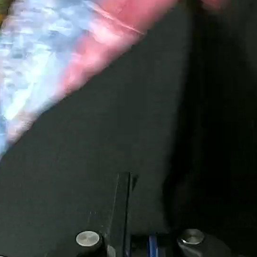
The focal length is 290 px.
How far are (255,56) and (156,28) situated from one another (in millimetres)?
63

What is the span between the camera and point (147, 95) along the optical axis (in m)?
0.141

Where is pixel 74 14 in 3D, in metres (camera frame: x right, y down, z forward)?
(-0.062, -0.128, 0.309)

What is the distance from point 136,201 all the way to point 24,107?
0.293 metres

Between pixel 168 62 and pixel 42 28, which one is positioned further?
pixel 42 28

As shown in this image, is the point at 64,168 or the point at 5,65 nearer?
the point at 64,168

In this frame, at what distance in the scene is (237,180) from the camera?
0.359 ft

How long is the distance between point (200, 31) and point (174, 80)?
0.095 feet

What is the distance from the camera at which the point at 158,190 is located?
10.3 cm

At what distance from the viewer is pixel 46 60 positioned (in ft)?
1.120

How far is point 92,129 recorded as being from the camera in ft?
0.578

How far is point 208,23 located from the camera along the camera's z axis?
13.4 centimetres

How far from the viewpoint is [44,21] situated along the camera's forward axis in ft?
1.358

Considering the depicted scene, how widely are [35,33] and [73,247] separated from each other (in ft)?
1.402

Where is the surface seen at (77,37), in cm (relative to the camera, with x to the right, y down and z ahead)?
(-5.1, -8.9, 27.5)

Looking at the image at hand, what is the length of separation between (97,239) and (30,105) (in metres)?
0.287

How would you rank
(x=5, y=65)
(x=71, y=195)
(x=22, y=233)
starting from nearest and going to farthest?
1. (x=71, y=195)
2. (x=22, y=233)
3. (x=5, y=65)

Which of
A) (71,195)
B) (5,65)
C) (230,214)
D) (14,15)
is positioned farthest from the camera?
(14,15)

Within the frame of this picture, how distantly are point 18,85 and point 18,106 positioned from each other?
2.08 inches

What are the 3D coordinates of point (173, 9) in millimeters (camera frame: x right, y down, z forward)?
(24, -63, 146)

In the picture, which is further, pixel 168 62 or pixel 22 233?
pixel 22 233

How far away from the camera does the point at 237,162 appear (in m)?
0.111

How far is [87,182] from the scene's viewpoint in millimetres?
165
